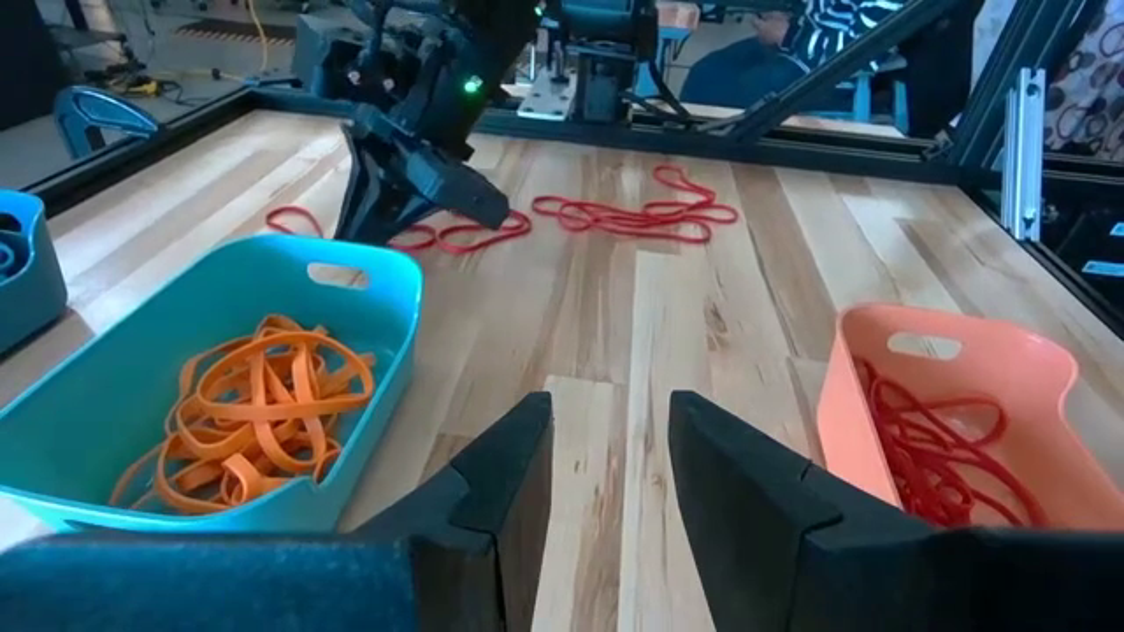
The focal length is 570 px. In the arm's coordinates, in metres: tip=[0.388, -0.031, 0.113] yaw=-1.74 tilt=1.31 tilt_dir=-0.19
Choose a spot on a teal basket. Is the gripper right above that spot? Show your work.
Teal basket: pixel (83, 422)
Where the gripper would land: below the picture
Offset right in the picture ≈ -0.182 m
Offset up in the picture ≈ 0.069 m
Picture right, in the arm's axes = (cos(yaw), sin(yaw)) = (cos(-1.74), sin(-1.74)) = (-0.168, -0.986)
Picture up, in the arm's axes = (-sin(yaw), cos(yaw)) = (0.986, -0.168)
Move = offset right × picture right + offset up × picture up = -0.182 × (-0.168, -0.986) + 0.069 × (0.986, -0.168) = (0.099, 0.168) m
Target = tip + move = (0.388, -0.031) + (0.099, 0.168) = (0.487, 0.137) m
Distance to move = √(0.099² + 0.168²) = 0.195 m
Lined up (within 0.02 m)? 0.195 ≥ 0.02, so no
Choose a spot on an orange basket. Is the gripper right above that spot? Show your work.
Orange basket: pixel (951, 353)
Where the gripper would land: below the picture
Offset right in the picture ≈ 0.180 m
Offset up in the picture ≈ 0.134 m
Picture right, in the arm's axes = (cos(yaw), sin(yaw)) = (cos(-1.74), sin(-1.74)) = (-0.168, -0.986)
Picture up, in the arm's axes = (-sin(yaw), cos(yaw)) = (0.986, -0.168)
Move = offset right × picture right + offset up × picture up = 0.180 × (-0.168, -0.986) + 0.134 × (0.986, -0.168) = (0.102, -0.200) m
Target = tip + move = (0.388, -0.031) + (0.102, -0.200) = (0.490, -0.231) m
Distance to move = √(0.102² + (-0.200)²) = 0.225 m
Lined up (within 0.02 m)? 0.225 ≥ 0.02, so no
